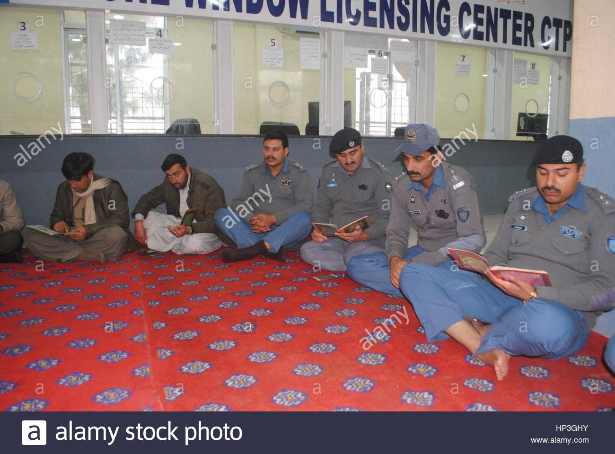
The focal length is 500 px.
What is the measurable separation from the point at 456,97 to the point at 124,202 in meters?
4.08

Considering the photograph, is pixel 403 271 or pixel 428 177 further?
pixel 428 177

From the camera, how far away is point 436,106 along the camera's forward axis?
5852 millimetres

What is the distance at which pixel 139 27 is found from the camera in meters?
4.54

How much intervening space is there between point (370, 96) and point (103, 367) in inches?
177

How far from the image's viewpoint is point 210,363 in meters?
2.00

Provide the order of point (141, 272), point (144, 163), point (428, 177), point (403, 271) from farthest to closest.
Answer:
point (144, 163), point (141, 272), point (428, 177), point (403, 271)

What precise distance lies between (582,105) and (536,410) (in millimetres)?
1466

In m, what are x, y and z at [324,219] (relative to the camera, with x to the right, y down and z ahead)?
(0.13, -0.06, 3.76)

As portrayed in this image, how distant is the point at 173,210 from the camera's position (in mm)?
4285

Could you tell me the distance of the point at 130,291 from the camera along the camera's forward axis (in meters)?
3.01

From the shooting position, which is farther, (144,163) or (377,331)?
(144,163)

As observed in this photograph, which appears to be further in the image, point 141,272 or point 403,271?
point 141,272

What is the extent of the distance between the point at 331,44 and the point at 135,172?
2.38 m

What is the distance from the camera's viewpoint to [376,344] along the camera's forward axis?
7.18 feet

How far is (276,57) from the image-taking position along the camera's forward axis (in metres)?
5.05

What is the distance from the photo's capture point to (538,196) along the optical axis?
2.06 m

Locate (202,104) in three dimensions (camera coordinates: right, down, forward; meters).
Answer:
(-1.04, -1.21, 4.91)

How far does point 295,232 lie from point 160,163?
1727mm

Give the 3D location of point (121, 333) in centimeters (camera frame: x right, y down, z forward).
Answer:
(-87, 50, 233)

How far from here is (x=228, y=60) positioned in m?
4.82

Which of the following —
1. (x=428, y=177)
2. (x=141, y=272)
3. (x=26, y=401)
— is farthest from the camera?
(x=141, y=272)

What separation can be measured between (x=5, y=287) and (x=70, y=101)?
217 cm
